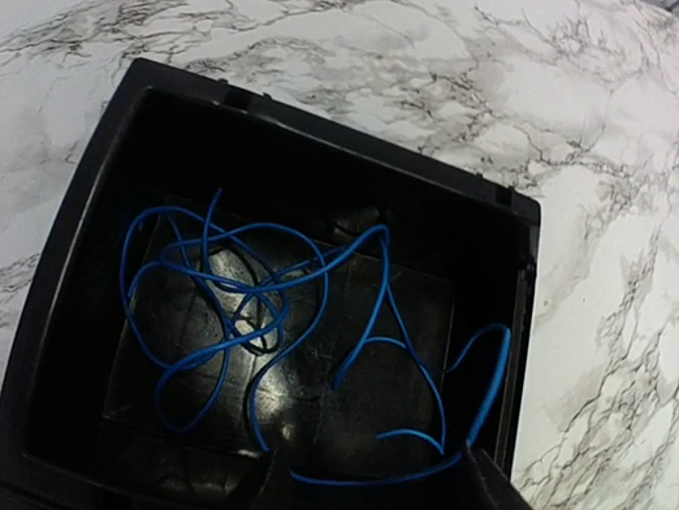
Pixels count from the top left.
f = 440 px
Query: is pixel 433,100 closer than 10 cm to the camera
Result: no
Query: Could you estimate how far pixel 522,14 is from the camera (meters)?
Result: 0.30 m
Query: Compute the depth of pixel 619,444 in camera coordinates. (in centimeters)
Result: 22 cm
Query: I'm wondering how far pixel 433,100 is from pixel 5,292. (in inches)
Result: 10 in
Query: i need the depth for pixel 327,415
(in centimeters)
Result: 18 cm
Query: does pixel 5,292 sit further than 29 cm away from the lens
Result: no
